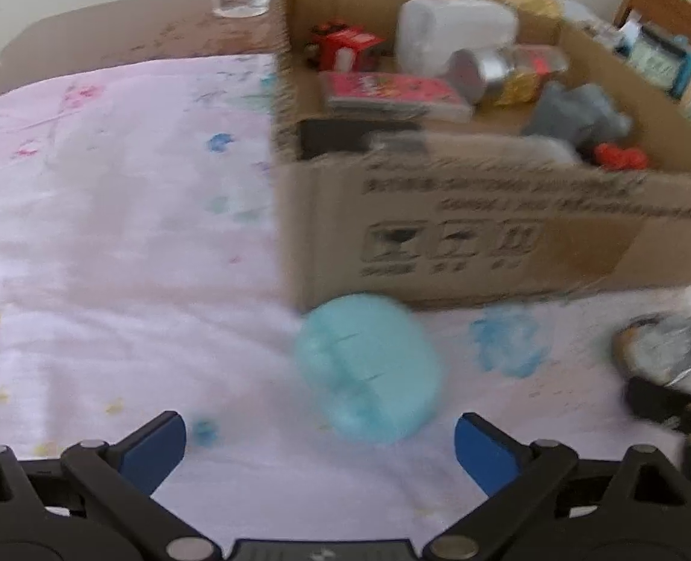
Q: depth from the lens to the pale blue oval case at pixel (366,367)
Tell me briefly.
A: Somewhere near 14.9 centimetres.
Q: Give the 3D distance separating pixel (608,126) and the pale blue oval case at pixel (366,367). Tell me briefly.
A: Best guess: 20.9 centimetres.
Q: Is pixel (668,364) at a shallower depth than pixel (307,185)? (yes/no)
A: no
